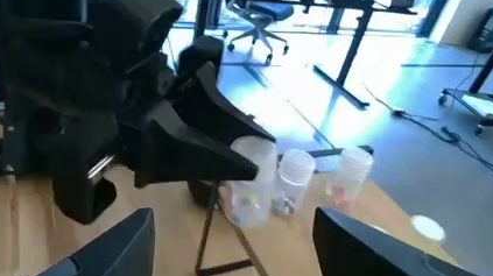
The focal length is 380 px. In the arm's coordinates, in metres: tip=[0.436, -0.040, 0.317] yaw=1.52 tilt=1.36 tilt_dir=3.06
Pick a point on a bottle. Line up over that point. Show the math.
Bottle: at (249, 191)
Spot straight below the gripper: below the picture
Gap right in the picture ≈ 0.034 m
Gap up in the picture ≈ 0.129 m
Picture right, in the arm's axes = (cos(yaw), sin(yaw)) = (cos(1.52), sin(1.52)) = (0.051, 0.999)
Picture up, in the arm's axes = (-sin(yaw), cos(yaw)) = (-0.999, 0.051)
Move = gap right × picture right + gap up × picture up = 0.034 × (0.051, 0.999) + 0.129 × (-0.999, 0.051) = (-0.127, 0.041) m
Goal = tip + move = (0.436, -0.040) + (-0.127, 0.041) = (0.309, 0.001) m
Length of the move = √((-0.127)² + 0.041²) = 0.133 m
Lined up before the move (within 0.02 m)? 0.133 ≥ 0.02, so no
